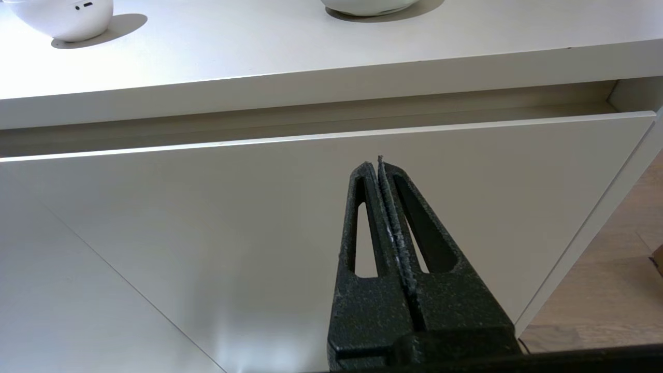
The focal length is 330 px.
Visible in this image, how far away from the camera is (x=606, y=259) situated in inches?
41.72

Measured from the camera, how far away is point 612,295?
0.993 metres
